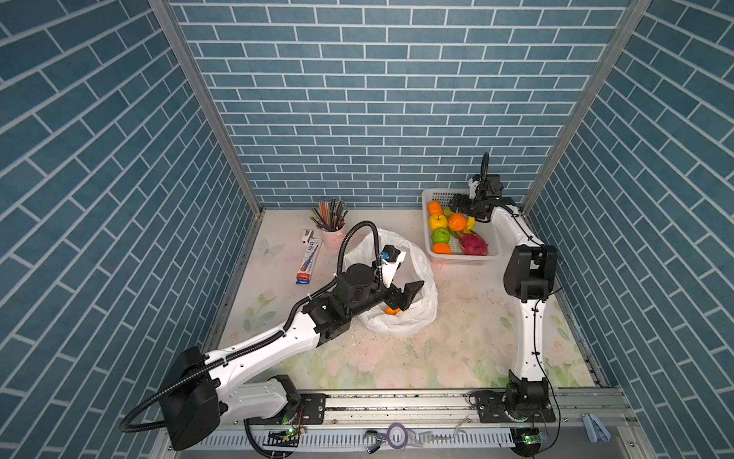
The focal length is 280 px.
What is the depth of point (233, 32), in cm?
76.4
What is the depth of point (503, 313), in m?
0.932
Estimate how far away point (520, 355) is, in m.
0.668
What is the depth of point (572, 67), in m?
0.838
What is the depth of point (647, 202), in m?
0.698
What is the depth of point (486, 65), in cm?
82.0
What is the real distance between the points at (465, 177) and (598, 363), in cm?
76.3
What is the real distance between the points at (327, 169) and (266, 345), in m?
0.783
